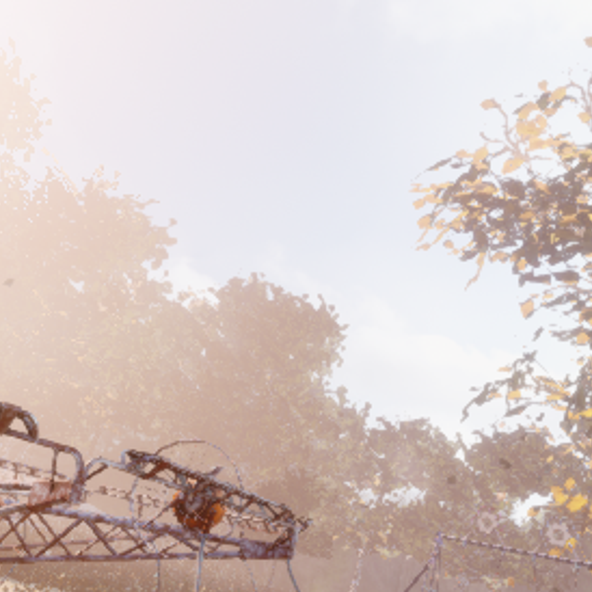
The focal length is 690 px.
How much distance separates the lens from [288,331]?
6497 cm

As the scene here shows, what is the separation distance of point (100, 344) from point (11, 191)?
17237 millimetres

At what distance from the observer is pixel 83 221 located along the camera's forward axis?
72.6 meters

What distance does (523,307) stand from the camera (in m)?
35.6

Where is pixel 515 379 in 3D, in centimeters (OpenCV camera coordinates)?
(1065, 424, 3385)

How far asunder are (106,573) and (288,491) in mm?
19725

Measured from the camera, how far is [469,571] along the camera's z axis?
5785 cm

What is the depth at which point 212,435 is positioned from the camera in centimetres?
5911

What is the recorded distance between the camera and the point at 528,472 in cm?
5820

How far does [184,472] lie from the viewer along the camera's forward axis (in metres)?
4.66

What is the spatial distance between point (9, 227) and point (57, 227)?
4.59 metres

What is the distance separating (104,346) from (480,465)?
39237mm

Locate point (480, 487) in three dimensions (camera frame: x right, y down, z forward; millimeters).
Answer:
(15964, 16917, 59448)

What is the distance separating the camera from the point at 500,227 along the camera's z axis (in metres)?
33.4

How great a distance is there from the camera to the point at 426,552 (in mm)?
58705

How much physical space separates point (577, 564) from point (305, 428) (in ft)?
143

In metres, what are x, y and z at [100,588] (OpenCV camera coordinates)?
(-6.87, 10.33, 23.27)
